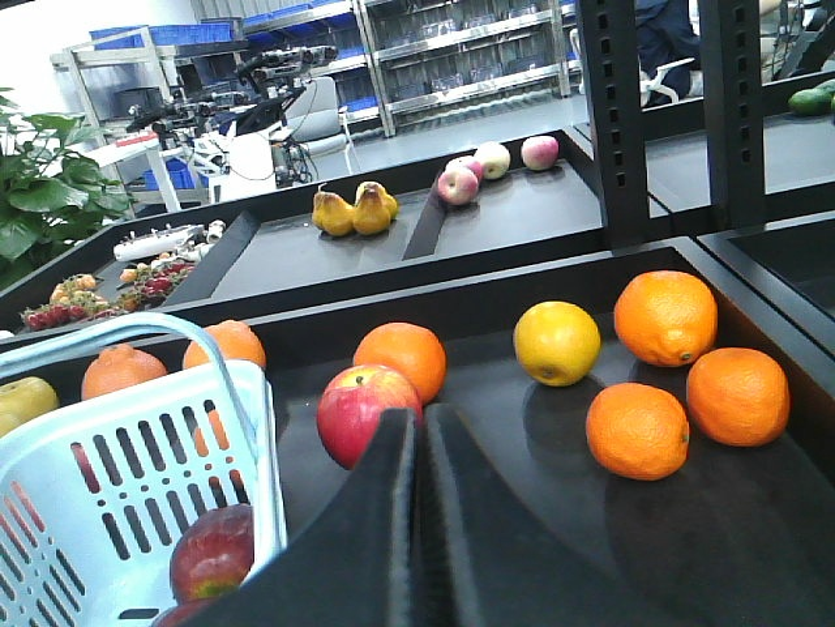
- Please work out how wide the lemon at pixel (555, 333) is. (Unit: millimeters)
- 86 millimeters
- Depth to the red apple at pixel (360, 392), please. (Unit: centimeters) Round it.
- 55 centimeters
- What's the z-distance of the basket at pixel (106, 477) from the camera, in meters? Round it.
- 0.53 meters
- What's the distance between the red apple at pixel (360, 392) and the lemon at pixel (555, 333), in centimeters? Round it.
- 20 centimeters
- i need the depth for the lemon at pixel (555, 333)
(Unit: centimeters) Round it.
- 62 centimeters
